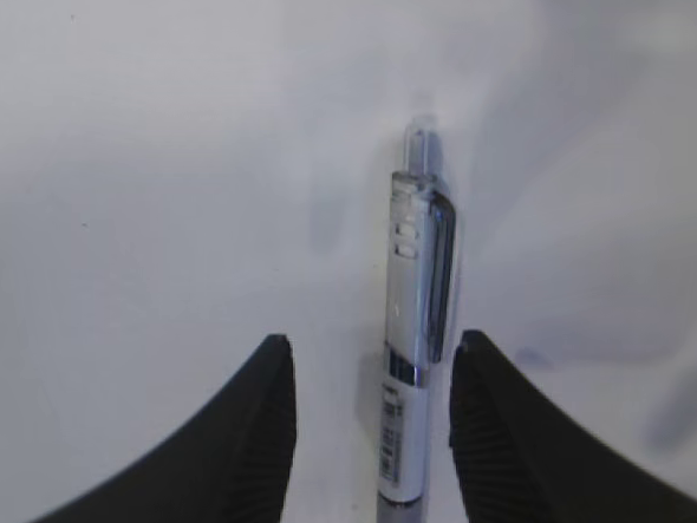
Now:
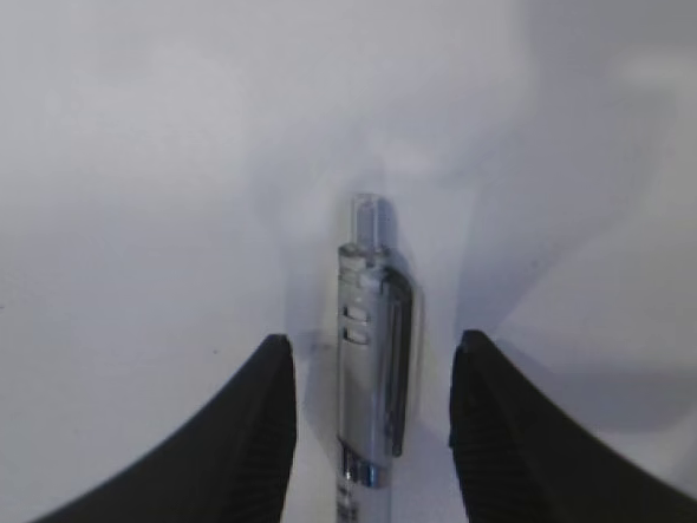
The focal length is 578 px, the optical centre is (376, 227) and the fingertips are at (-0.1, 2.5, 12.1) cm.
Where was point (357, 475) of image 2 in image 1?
[402, 374]
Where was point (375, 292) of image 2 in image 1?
[424, 211]
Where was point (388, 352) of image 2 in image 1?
[431, 270]
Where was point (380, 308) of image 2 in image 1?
[428, 227]
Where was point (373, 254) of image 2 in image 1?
[424, 178]
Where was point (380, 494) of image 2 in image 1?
[422, 393]
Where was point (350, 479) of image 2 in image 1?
[396, 378]
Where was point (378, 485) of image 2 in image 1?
[420, 385]
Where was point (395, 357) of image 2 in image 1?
[438, 272]
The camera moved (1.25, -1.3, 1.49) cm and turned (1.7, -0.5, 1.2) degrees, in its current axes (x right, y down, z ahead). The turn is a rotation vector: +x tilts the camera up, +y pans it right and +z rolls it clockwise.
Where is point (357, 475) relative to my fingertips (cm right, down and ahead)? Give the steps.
In image 1: (402, 374)
Lens distortion: small
Corrected for the turn = (402, 374) rotated by (-1.7, 0.5, -1.2) degrees = (411, 392)
Shift in y = 392 - 475 = -83 px
Pixels from centre = 392 - 227 = 165 px
Depth = (focal length * move down - pixels from centre * move ahead) / shift = (578 * (-1.3) - 165 * 1.49) / (-83) = (-751.4 - 245.85) / (-83) = -997.25 / (-83) = 12.0 cm
Right of the camera = (x - centre x) * depth / focal length = (357 - 376) * 12.0 / 578 = -0.4 cm
Down from the camera = (y - centre y) * depth / focal length = (475 - 227) * 12.0 / 578 = 5.1 cm
From the fingertips = (right, down, depth) - fingertips = (-0.4, 5.1, 12.0) - (-0.1, 2.5, 12.1) = (-0.3, 2.6, -0.1) cm
If I closed now, would that point be between the fingertips? no
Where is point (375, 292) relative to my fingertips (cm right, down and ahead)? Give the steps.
In image 1: (424, 211)
Lens distortion: small
Corrected for the turn = (424, 211) rotated by (-1.7, 0.5, -1.2) degrees = (429, 227)
Shift in y = 227 - 292 = -65 px
Pixels from centre = 227 - 227 = 0 px
Depth = (focal length * move down - pixels from centre * move ahead) / shift = (578 * (-1.3) - 0 * 1.49) / (-65) = (-751.4 - 0) / (-65) = -751.4 / (-65) = 11.6 cm
Right of the camera = (x - centre x) * depth / focal length = (375 - 376) * 11.6 / 578 = 0.0 cm
Down from the camera = (y - centre y) * depth / focal length = (292 - 227) * 11.6 / 578 = 1.3 cm
From the fingertips = (right, down, depth) - fingertips = (0.0, 1.3, 11.6) - (-0.1, 2.5, 12.1) = (0.1, -1.2, -0.5) cm
If I closed now, would that point be between the fingertips? maybe
